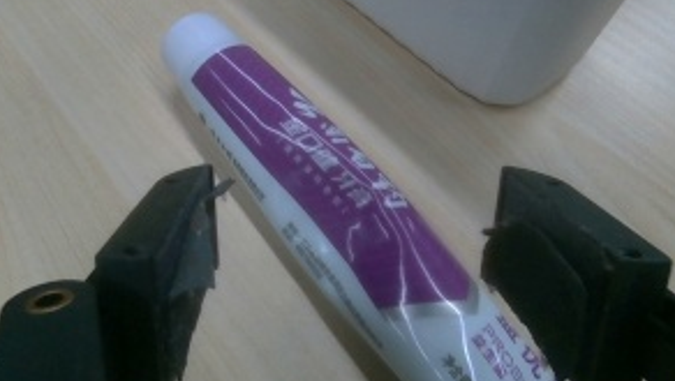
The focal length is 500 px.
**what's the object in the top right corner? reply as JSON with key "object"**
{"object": "smooth pale grey or white item with a rounded corner, only partly in view"}

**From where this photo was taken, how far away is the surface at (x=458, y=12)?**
approx. 178 mm

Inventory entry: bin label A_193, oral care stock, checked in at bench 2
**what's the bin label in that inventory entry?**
A_193

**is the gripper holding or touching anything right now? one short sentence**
No, the jaws are open and don't appear to be holding anything.

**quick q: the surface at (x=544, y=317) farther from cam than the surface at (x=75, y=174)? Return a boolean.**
false

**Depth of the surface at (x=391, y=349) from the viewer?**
approx. 135 mm

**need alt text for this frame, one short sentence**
A purple and white toothpaste tube lies on a light wood-grain surface between two black gripper jaws.

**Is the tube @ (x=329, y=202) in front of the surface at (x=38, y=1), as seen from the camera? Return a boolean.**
true

